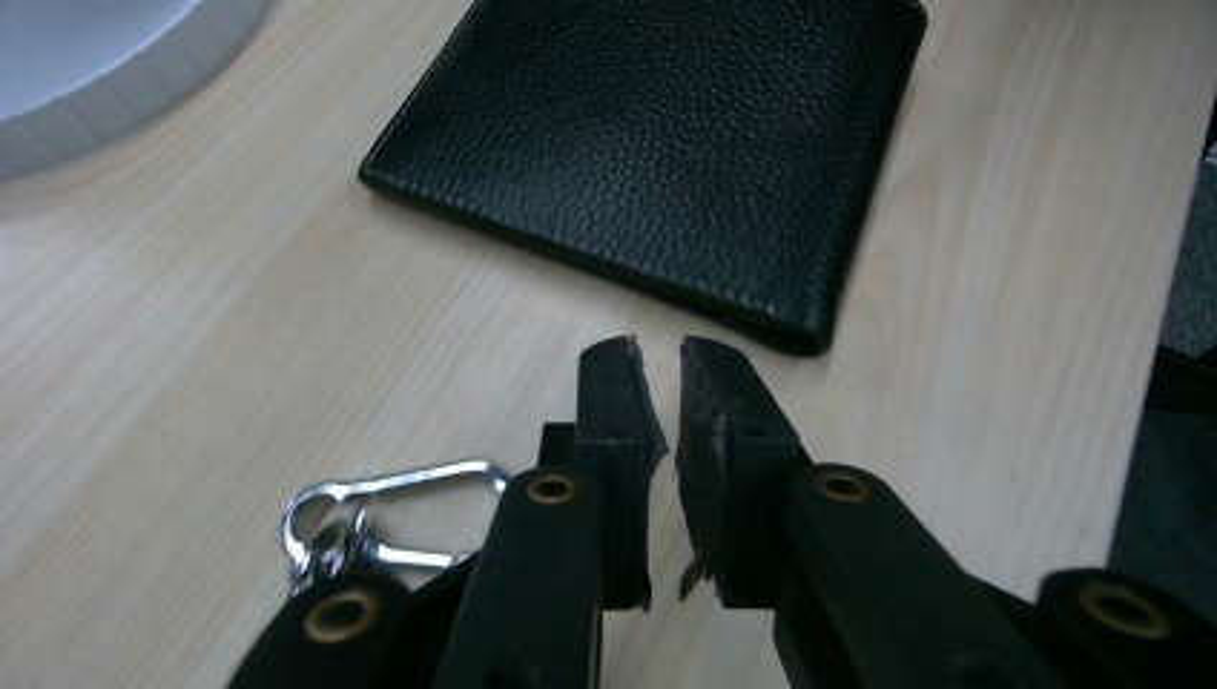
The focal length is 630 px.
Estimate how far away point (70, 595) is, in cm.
12.1
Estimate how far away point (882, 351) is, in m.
0.140
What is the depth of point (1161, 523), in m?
0.220
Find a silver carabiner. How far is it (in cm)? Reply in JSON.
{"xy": [342, 549], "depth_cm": 12.0}
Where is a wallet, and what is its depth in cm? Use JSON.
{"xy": [647, 136], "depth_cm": 14.8}
